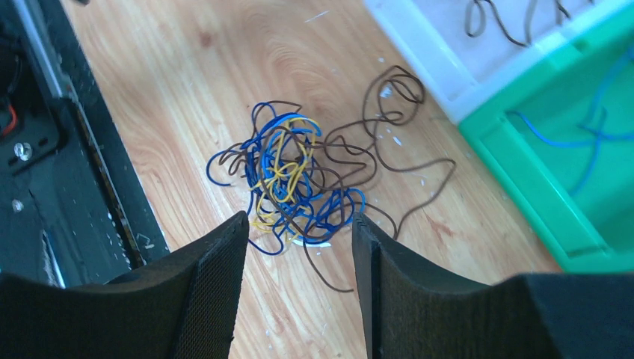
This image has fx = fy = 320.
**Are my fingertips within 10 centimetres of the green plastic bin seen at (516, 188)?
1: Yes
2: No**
2: No

